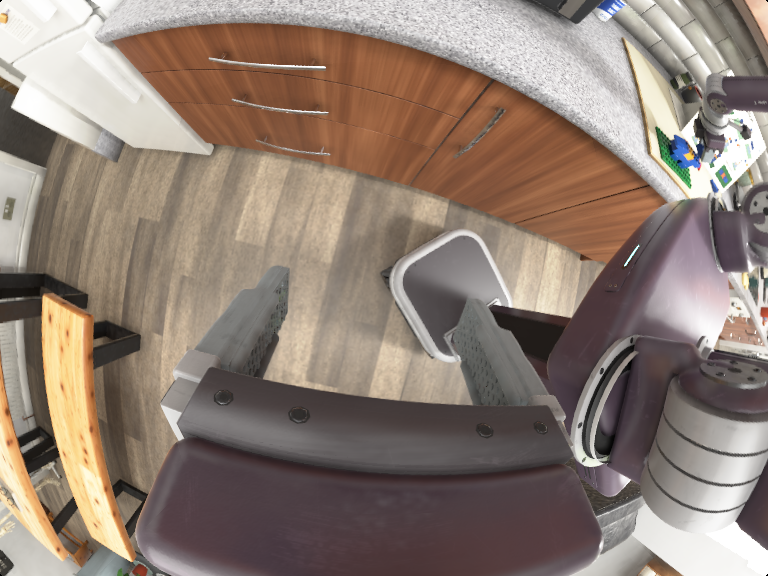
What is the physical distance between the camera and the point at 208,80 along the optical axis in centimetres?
52.2

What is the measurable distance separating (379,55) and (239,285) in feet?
3.47

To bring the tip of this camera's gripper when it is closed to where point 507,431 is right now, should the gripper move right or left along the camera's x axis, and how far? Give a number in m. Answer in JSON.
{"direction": "right", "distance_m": 0.035}

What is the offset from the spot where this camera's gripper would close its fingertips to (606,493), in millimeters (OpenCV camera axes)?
(269, 235, 54)

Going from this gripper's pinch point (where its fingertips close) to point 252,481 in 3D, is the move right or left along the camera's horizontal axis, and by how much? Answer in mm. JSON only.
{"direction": "left", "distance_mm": 19}

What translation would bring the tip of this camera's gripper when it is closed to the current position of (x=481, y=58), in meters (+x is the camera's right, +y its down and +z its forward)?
(0.161, -0.380, 0.190)

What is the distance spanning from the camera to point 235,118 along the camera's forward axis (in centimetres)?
74.1

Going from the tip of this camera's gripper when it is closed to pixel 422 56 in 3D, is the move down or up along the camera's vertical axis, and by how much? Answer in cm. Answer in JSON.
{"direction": "up", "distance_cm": 42.5}

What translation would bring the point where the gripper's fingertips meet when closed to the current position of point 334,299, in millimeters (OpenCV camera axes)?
(-208, 40, 1067)

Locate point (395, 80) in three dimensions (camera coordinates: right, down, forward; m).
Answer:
(0.024, -0.426, 0.487)

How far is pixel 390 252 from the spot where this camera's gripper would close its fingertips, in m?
1.11

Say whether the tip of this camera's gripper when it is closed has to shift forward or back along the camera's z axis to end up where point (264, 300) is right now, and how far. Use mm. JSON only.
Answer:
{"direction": "back", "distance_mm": 43}

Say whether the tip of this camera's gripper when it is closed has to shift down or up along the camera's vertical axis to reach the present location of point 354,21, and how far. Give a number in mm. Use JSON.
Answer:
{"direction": "up", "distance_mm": 430}

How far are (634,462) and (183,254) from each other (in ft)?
5.00

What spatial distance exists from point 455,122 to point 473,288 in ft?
2.06

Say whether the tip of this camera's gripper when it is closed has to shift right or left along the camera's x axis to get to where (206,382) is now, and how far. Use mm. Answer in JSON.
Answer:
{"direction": "left", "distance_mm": 37}

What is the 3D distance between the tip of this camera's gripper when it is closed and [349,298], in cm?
108.7

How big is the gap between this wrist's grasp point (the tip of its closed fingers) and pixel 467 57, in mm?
452

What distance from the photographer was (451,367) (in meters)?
1.31

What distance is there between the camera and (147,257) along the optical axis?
3.524 feet
